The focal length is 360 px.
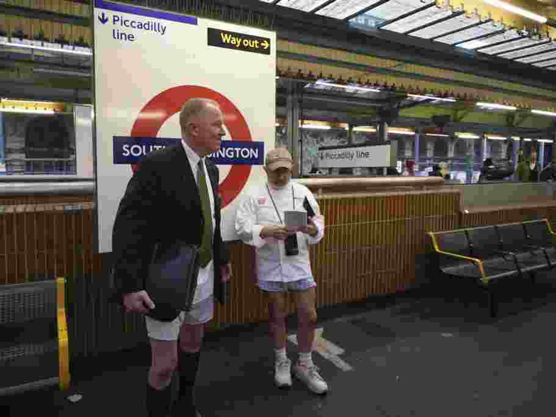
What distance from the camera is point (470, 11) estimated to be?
4.21 m

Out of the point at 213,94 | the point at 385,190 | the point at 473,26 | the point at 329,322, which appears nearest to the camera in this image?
the point at 213,94

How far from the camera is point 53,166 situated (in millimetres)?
9014

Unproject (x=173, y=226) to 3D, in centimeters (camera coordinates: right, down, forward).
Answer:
(-44, 8, 152)

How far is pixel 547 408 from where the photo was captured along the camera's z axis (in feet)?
6.90

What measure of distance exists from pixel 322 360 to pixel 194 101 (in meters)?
2.01

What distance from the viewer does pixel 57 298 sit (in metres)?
2.04

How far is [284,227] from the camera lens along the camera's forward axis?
2.06 metres

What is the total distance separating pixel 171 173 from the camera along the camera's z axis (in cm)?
150

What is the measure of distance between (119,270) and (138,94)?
1.09 m

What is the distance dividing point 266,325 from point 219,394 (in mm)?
941

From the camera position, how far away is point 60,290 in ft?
6.67

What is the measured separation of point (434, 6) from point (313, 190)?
2.88 meters

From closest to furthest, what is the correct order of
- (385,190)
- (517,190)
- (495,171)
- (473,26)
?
(385,190)
(473,26)
(517,190)
(495,171)

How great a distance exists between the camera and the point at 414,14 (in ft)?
15.4

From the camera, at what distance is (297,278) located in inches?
87.6

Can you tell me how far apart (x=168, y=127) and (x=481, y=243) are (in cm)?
370

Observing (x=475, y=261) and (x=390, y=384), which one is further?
(x=475, y=261)

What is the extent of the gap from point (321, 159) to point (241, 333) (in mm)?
3860

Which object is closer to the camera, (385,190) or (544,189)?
(385,190)

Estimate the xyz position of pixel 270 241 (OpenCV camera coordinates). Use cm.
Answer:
(-5, 20, 224)

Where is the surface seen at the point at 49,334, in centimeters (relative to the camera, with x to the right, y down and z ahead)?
(-133, 73, 207)

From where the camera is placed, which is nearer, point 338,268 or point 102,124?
point 102,124
